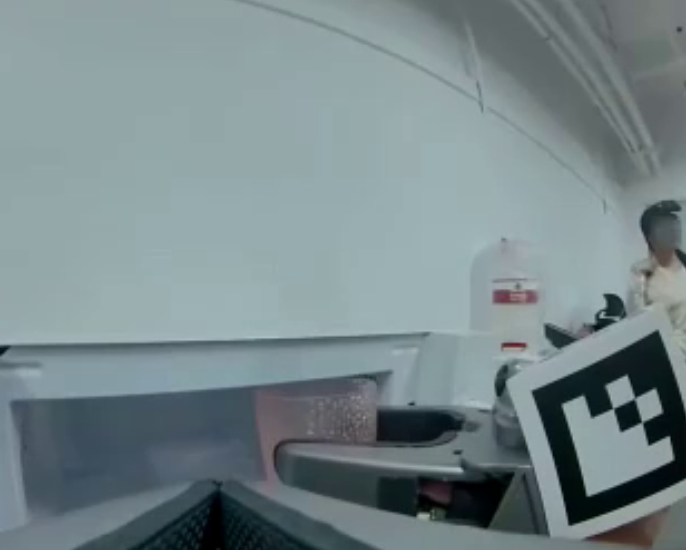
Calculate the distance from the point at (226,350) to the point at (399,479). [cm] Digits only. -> 11.1
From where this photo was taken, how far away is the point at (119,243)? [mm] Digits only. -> 691
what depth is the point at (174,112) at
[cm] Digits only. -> 81.6
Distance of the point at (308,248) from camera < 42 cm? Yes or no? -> no
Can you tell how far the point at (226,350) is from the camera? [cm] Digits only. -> 17.9
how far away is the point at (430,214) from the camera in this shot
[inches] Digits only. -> 56.6
